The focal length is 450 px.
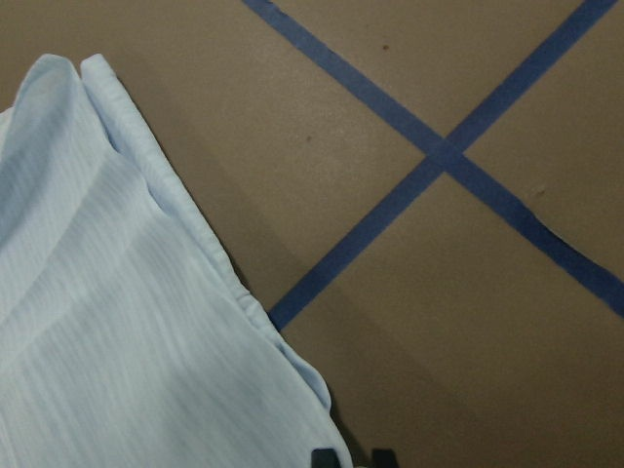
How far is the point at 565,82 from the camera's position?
17.9 centimetres

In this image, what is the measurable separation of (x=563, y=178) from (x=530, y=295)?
0.046 m

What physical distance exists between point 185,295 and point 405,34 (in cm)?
15.3

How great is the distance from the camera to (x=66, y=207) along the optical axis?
9.46 inches

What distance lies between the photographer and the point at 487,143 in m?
0.183

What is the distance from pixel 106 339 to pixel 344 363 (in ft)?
0.364

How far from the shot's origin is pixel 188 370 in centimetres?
18.4

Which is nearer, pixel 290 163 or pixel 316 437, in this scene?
pixel 316 437

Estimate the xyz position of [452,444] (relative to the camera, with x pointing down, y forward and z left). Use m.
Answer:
(0.075, 0.159, -0.049)

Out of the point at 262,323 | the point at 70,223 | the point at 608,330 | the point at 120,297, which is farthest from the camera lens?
the point at 70,223

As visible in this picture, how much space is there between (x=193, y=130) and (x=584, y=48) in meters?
0.179

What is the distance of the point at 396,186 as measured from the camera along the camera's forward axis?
0.624ft

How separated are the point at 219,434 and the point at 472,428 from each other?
3.78 inches

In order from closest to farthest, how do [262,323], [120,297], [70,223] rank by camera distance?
[262,323] < [120,297] < [70,223]

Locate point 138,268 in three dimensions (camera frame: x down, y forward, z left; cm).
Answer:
(1.7, 20.7, 8.0)

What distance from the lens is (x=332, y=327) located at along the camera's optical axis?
18.3 cm

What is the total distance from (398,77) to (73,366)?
0.656ft

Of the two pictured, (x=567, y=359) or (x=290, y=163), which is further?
(x=290, y=163)

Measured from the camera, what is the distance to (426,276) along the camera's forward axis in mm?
177

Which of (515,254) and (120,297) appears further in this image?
(120,297)

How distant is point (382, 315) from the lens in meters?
0.178

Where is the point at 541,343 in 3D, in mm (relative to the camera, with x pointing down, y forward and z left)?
(39, 159, -81)

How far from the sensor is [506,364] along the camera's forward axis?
6.33 inches
